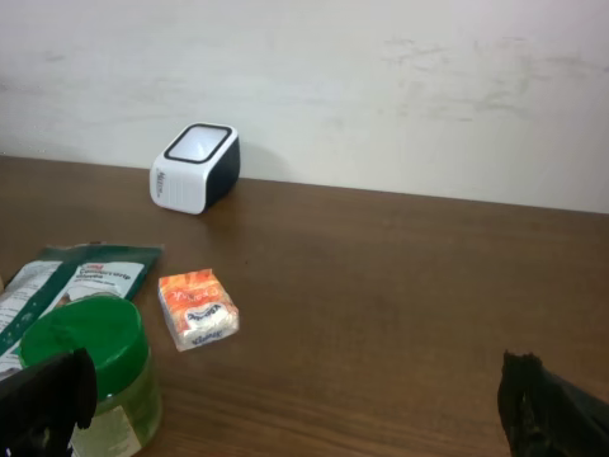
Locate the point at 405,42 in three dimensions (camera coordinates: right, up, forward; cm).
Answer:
(12.8, 23.7, 52.8)

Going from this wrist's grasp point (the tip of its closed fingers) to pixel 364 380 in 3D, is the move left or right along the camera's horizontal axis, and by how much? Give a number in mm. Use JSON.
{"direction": "right", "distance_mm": 50}

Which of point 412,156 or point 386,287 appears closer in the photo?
point 386,287

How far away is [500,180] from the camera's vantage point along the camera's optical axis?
58.5 centimetres

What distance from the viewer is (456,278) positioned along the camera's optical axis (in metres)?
0.432

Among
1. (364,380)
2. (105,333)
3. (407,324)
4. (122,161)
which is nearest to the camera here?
(105,333)

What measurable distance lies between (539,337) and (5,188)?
71.8cm

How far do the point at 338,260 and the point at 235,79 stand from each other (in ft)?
1.036

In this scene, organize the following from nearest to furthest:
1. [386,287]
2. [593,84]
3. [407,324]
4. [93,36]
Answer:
1. [407,324]
2. [386,287]
3. [593,84]
4. [93,36]

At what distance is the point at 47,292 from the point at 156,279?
98 mm

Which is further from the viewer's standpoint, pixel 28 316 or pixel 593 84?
pixel 593 84

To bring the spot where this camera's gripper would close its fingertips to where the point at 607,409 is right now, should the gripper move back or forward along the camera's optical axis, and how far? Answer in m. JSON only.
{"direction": "back", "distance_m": 0.024}

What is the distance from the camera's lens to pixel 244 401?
29.1 centimetres

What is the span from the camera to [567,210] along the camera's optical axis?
584 mm

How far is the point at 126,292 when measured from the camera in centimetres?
37.3

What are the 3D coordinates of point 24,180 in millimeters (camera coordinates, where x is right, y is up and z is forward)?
(-445, 76, 630)

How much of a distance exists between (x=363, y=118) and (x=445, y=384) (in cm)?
38.3

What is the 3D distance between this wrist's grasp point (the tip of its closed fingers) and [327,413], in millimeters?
213

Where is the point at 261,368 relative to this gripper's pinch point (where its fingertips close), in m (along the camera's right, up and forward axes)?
(-0.028, -0.074, 0.223)

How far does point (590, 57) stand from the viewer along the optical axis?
497 millimetres

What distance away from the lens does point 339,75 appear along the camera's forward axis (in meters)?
0.561

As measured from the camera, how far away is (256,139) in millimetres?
625

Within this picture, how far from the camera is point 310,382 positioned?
0.308m

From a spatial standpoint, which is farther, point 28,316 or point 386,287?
point 386,287

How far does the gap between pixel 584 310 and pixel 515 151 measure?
0.813ft

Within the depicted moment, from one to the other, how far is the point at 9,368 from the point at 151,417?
0.387 feet

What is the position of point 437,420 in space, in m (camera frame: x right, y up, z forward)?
(0.090, -0.131, 0.283)
